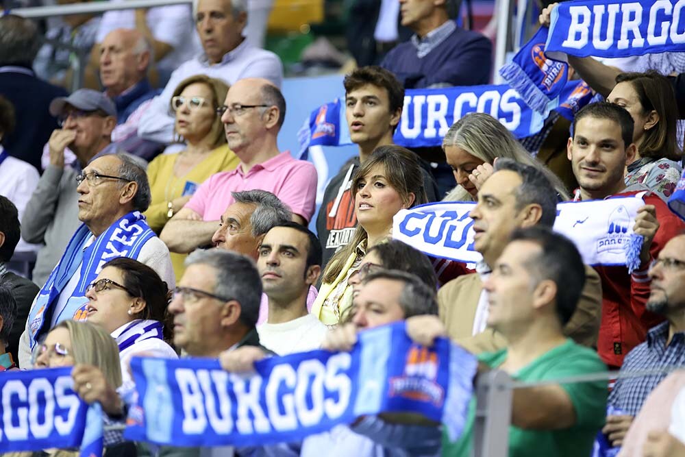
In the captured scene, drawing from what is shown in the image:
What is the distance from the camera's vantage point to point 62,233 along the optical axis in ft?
51.4

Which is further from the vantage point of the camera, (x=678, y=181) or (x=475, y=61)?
(x=475, y=61)

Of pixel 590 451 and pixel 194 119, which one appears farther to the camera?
pixel 194 119

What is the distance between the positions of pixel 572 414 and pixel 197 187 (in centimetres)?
784

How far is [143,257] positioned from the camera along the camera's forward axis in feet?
42.2

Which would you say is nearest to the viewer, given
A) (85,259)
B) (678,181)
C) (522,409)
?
(522,409)

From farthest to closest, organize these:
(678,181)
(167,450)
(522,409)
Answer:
(678,181)
(167,450)
(522,409)

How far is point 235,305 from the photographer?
9164 mm

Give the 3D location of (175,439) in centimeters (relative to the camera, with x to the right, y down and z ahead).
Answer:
(-52, 66, 820)

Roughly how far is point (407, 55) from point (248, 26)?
13.0 feet

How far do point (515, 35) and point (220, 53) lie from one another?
6.61 ft

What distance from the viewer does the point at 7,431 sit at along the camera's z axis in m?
9.27

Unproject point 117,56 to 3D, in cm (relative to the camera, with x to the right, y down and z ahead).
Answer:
(-160, -122, 1861)

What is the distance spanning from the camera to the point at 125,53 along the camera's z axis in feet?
61.0

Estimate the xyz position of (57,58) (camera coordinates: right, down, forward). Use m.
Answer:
(-2.23, -1.33, 20.52)

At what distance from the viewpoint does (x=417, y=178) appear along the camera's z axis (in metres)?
12.0

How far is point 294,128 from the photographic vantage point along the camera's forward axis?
19.0 m

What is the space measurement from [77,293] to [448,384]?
601 centimetres

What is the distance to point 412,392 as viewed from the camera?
7.32m

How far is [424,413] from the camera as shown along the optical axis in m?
7.25

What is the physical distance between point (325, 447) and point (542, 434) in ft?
3.96

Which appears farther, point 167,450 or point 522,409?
point 167,450

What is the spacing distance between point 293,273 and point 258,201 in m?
1.88
